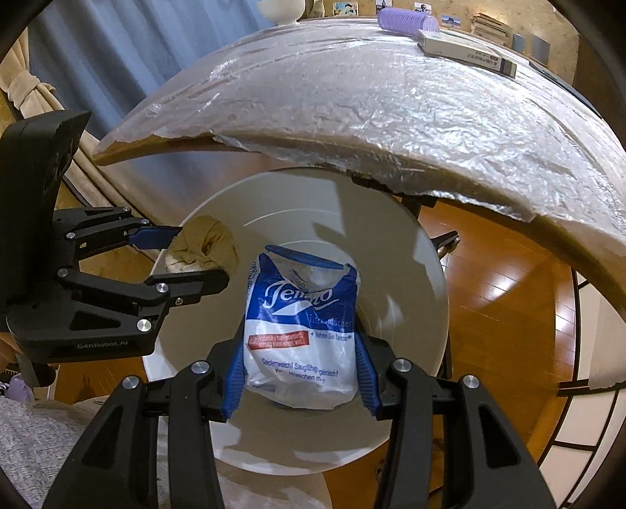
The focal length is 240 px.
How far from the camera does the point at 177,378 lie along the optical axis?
66 millimetres

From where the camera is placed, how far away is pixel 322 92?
0.107m

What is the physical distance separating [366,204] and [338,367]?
15.8cm

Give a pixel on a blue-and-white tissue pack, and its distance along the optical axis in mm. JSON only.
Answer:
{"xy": [301, 325], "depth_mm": 98}

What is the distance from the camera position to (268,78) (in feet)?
0.439

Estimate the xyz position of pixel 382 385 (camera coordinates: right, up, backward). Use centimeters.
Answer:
(2.6, -4.1, -6.9)

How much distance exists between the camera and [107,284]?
91 mm

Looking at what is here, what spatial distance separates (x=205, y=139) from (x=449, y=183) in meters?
0.125

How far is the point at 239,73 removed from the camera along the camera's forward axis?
6.21 inches

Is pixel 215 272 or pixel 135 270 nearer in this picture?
pixel 215 272

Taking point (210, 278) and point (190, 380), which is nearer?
point (190, 380)

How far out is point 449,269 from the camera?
0.870 m

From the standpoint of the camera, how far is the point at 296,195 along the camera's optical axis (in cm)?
25.0

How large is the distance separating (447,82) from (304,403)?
196 mm

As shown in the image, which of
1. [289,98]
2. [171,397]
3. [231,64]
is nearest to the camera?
[171,397]

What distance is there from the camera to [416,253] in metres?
0.173

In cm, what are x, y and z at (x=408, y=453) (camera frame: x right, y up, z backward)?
(2.5, -4.5, -3.9)

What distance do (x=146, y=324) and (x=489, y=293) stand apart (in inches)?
43.17
